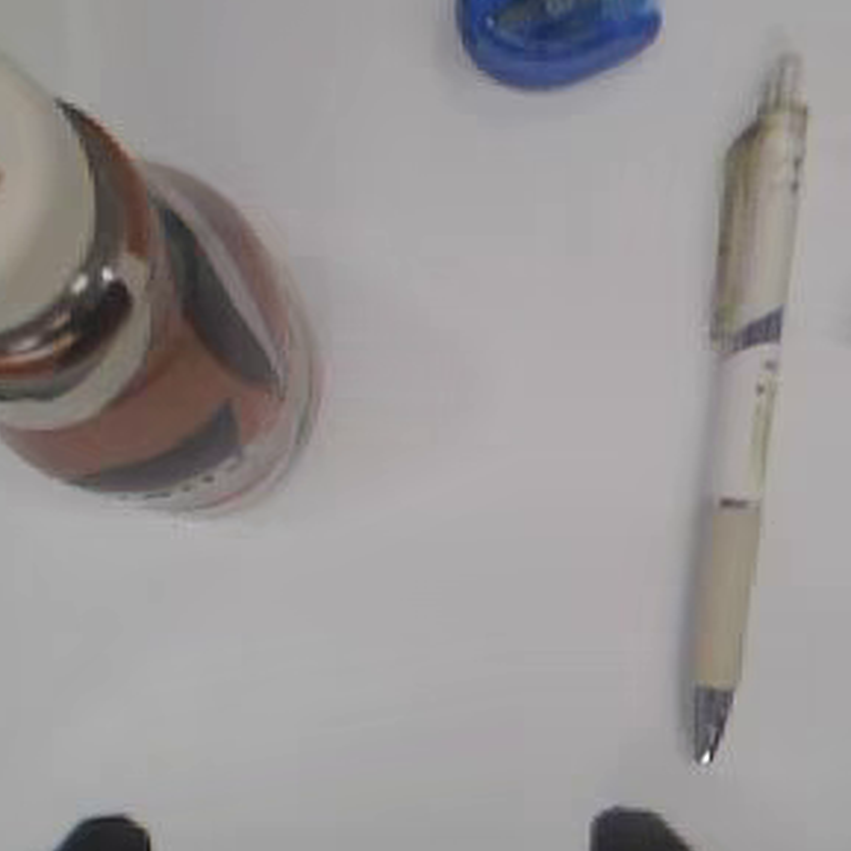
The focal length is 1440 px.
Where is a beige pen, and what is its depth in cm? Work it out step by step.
Pixel: (770, 151)
Endpoints: (699, 760), (775, 69)
Size in the image = √((775 − 699)² + (760 − 69)²) = 695 px
Physical size ≈ 14.6 cm
Distance = focal length × physical size ÷ size in the image = 1440 × 14.6 ÷ 695 = 30.3 cm
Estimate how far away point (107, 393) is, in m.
0.205
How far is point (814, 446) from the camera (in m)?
0.308
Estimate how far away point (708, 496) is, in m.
0.305
